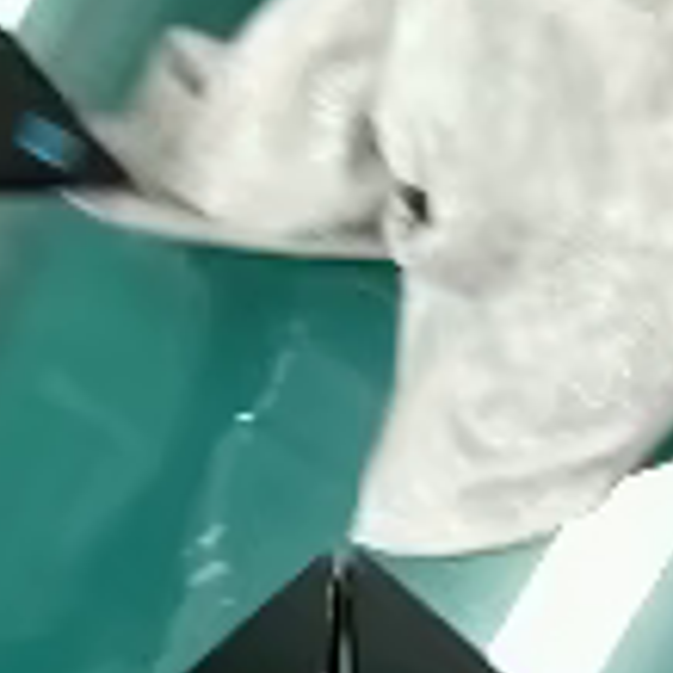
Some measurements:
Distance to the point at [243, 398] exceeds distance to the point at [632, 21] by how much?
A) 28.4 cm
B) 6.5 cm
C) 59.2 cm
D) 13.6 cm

D

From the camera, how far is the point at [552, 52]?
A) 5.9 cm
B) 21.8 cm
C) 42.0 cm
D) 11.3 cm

C

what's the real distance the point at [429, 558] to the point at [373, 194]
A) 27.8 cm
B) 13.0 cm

B

